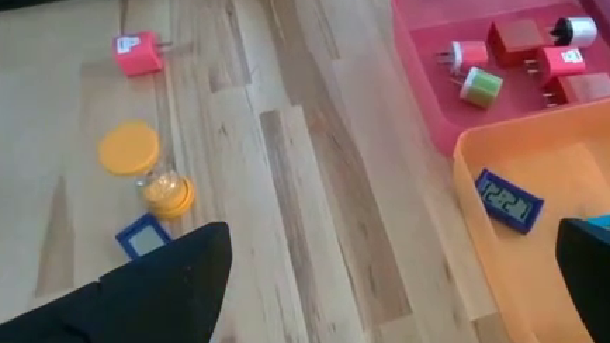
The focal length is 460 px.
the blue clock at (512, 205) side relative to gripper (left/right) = right
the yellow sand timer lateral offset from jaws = 0.178 metres to the left
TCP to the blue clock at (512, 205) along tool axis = 0.274 metres
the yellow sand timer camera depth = 0.332 metres
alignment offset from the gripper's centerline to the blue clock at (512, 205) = 0.127 metres to the right, then 0.129 metres down
